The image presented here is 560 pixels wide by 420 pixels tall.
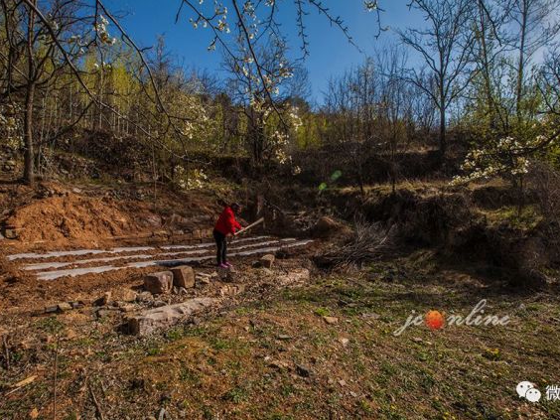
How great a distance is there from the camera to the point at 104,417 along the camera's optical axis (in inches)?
104

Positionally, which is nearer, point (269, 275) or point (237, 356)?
point (237, 356)

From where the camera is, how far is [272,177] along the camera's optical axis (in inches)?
759

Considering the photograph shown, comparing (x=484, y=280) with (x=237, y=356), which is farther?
(x=484, y=280)

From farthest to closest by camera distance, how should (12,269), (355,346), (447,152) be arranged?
1. (447,152)
2. (12,269)
3. (355,346)

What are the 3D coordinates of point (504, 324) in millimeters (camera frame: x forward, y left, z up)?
(5291, -3641, -1848)

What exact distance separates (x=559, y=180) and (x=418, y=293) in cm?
408

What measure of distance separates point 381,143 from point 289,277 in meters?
13.4

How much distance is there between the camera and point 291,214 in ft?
50.2

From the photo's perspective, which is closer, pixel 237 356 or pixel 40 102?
pixel 237 356

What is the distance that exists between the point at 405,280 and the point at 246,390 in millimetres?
5670

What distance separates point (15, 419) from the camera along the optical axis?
2.58m

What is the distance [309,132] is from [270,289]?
2245cm

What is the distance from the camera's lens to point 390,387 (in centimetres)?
342

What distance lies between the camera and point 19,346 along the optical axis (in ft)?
11.8

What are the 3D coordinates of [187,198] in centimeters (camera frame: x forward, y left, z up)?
(1454, 394, 51)

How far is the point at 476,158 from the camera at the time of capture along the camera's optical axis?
5.71 metres

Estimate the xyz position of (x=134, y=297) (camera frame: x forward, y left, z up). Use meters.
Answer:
(5.49, 2.32, -1.40)

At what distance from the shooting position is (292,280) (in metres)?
7.18

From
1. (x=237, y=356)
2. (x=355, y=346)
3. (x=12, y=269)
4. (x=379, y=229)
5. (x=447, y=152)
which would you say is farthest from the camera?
(x=447, y=152)

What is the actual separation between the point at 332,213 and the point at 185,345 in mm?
11971

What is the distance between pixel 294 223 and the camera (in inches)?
566

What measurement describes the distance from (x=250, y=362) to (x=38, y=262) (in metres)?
6.22
